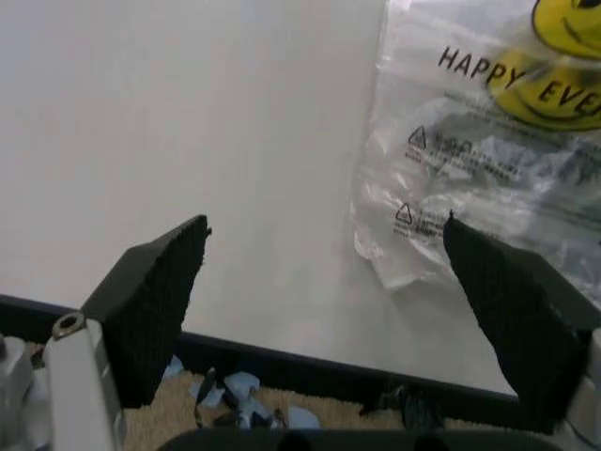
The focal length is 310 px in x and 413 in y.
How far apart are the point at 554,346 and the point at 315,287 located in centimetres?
34.0

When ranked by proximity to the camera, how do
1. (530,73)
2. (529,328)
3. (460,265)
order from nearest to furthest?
(529,328)
(460,265)
(530,73)

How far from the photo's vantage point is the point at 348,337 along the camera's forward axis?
0.437m

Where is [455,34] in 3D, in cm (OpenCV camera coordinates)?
(15.3, -14.0, 29.5)

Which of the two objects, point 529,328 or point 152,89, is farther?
point 152,89

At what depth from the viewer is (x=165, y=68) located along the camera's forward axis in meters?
0.323

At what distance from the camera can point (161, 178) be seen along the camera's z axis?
0.357 metres

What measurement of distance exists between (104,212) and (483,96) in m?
0.430

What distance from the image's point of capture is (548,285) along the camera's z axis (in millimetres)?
80

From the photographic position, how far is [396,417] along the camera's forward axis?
1.497 feet

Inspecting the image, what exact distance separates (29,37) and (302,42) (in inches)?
10.95

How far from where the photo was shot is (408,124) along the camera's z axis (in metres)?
0.313

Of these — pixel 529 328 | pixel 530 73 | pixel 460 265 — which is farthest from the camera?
pixel 530 73

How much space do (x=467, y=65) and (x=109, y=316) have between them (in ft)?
1.106

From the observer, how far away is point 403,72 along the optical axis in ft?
1.010

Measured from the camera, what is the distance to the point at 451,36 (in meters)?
0.296

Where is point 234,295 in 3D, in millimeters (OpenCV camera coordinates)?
(-86, 69, 406)

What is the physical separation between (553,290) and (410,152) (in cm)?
25.3

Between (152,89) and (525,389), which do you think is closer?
(525,389)

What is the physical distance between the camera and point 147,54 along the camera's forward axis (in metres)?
0.318

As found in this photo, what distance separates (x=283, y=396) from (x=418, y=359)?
0.682ft

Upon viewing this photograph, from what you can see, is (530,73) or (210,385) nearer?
(530,73)

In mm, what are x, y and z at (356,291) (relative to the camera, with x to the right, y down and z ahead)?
(78, 67, 415)
